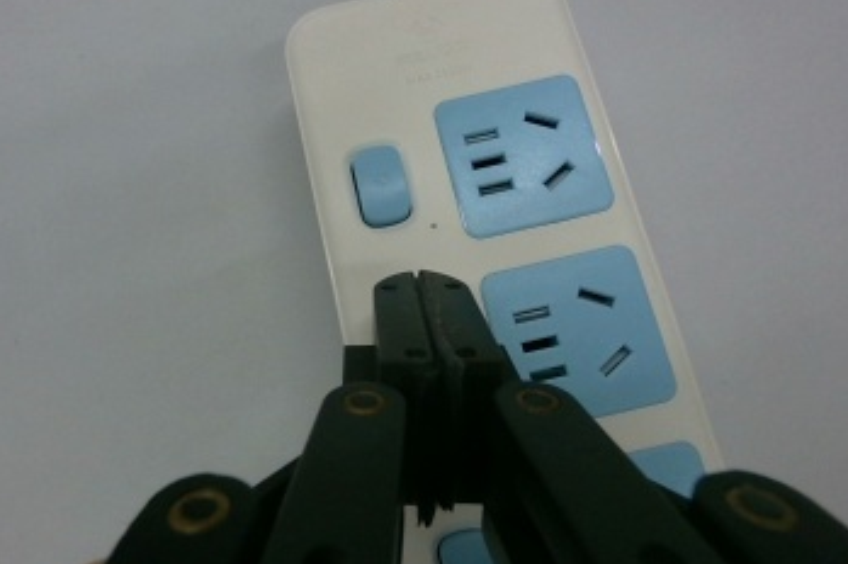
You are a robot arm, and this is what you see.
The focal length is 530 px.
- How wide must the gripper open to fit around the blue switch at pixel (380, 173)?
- 1.1 centimeters
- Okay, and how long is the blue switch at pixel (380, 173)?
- 1.9 centimeters
